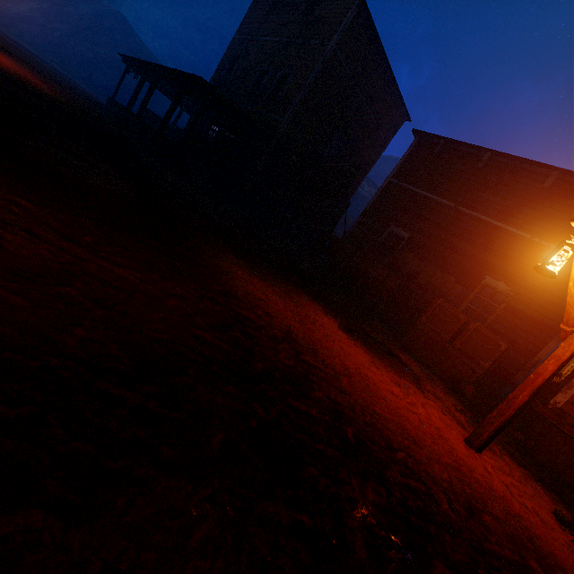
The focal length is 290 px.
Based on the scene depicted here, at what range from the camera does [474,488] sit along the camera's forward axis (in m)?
3.14

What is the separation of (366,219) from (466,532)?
462 inches

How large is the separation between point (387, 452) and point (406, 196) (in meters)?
11.3

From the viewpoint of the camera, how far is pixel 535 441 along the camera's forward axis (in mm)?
6020

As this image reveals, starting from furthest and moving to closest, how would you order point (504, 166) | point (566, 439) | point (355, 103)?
point (355, 103) > point (504, 166) > point (566, 439)

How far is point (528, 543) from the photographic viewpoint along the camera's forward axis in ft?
9.09

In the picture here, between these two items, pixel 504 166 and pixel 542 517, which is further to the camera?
pixel 504 166

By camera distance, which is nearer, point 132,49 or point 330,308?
point 330,308

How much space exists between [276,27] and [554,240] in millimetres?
18178

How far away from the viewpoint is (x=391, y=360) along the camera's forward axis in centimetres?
615

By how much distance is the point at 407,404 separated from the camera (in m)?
4.18

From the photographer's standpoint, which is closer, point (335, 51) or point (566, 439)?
point (566, 439)

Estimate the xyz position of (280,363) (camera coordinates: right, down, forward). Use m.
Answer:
(-0.07, 0.77, 2.87)

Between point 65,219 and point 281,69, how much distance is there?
1708 cm

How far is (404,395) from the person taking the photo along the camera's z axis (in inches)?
178

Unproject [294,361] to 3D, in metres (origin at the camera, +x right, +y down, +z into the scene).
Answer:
(0.08, 0.82, 3.15)

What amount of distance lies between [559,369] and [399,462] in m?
2.98

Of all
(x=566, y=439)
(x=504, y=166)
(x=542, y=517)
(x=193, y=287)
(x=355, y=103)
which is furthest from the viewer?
(x=355, y=103)

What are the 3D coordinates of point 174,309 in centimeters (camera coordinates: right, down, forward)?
(-100, 20, 255)

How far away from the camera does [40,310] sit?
164cm

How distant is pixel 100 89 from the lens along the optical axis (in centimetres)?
4097

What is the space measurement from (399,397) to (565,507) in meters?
3.35

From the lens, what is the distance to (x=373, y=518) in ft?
5.99
